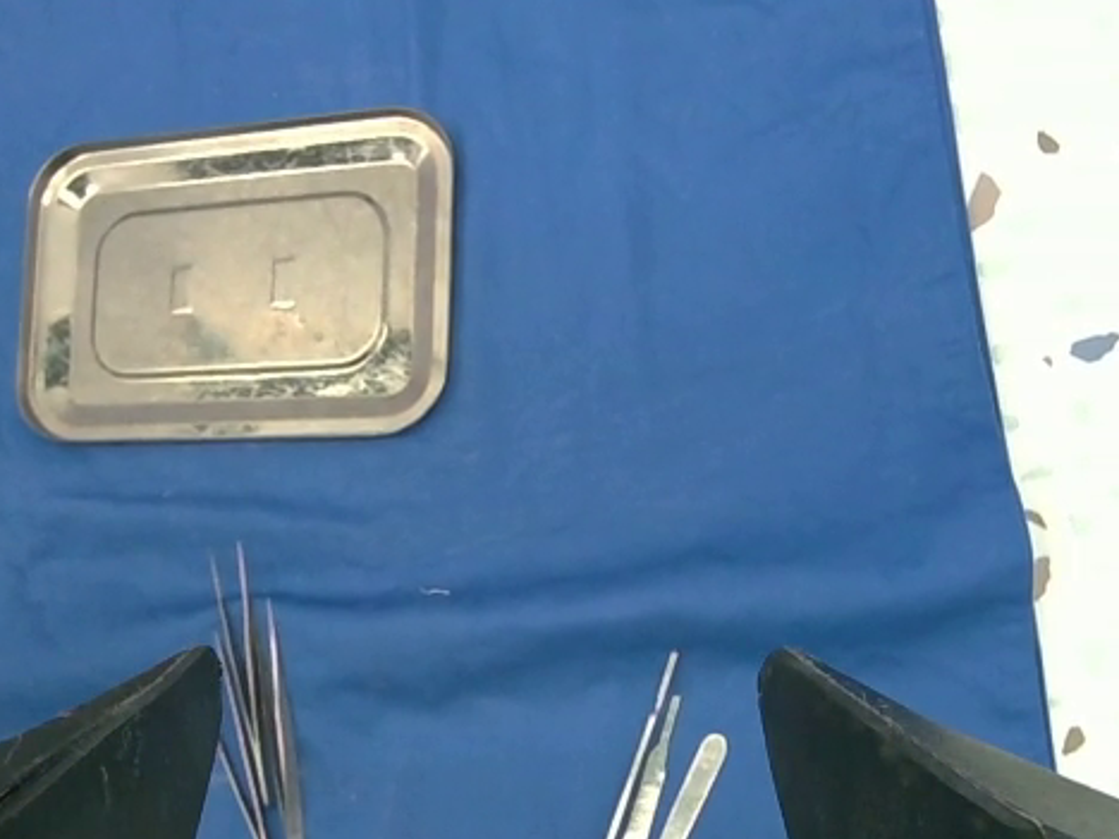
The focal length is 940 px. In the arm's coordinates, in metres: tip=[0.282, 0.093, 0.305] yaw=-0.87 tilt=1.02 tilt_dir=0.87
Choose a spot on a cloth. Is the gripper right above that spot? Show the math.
Cloth: at (708, 441)
Where the gripper would land: (659, 671)
Gap right in the image ~ 0.025 m
Gap up in the image ~ 0.104 m
Image right, in the arm's axes = (cos(yaw), sin(yaw)) = (cos(-0.87), sin(-0.87)) = (0.645, -0.764)
Image up, in the arm's axes = (-sin(yaw), cos(yaw)) = (0.764, 0.645)
Move = gap right * image right + gap up * image up = 0.025 * (0.645, -0.764) + 0.104 * (0.764, 0.645) = (0.096, 0.048) m
Goal = tip + move = (0.282, 0.093) + (0.096, 0.048) = (0.378, 0.141) m
Length of the move = sqrt(0.096**2 + 0.048**2) = 0.107 m
Lined up (within 0.02 m)? 0.107 >= 0.02, so no
